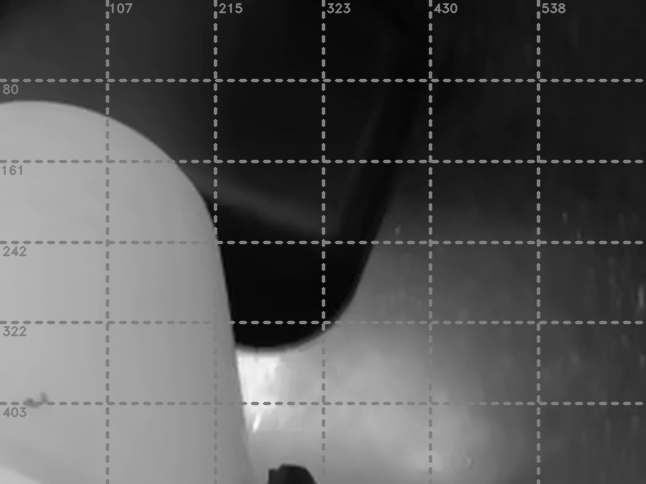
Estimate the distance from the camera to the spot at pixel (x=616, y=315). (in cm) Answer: 20.2
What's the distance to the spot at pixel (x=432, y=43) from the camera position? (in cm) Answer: 19.3
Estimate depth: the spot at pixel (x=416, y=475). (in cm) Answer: 21.3
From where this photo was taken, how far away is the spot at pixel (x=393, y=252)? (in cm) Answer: 20.3
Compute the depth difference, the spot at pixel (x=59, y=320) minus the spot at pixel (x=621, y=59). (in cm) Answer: -11.6
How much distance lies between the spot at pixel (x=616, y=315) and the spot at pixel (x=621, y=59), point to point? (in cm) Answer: 5.9
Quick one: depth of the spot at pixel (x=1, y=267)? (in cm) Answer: 7.5
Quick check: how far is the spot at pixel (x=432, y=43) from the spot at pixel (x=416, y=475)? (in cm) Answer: 10.6
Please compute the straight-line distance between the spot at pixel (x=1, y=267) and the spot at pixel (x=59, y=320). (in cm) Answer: 0.9
